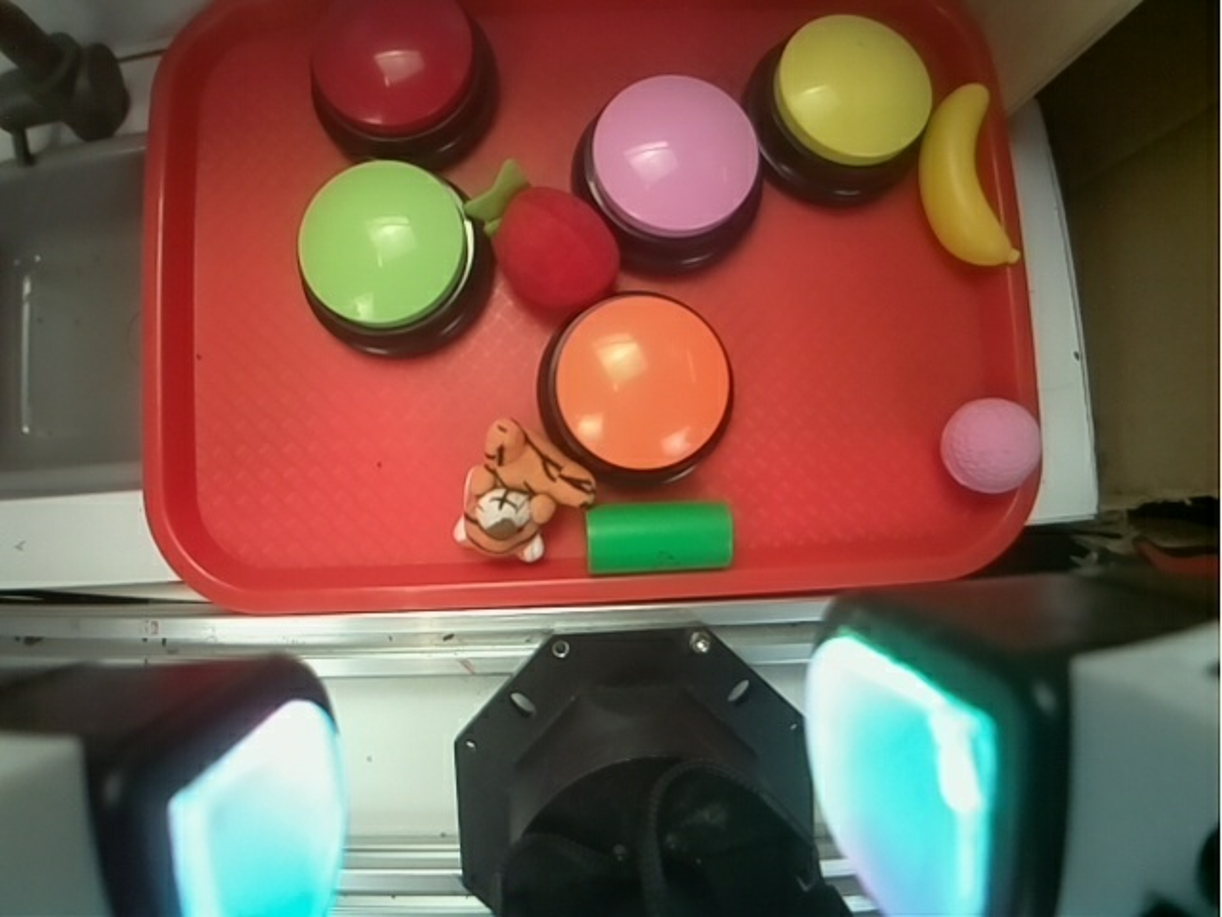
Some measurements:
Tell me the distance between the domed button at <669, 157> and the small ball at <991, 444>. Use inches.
About 7.4 inches apart.

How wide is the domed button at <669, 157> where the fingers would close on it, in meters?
0.076 meters

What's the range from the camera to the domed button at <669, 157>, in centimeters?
Estimated at 26.9 centimeters.

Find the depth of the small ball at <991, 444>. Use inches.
Estimated at 10.5 inches.

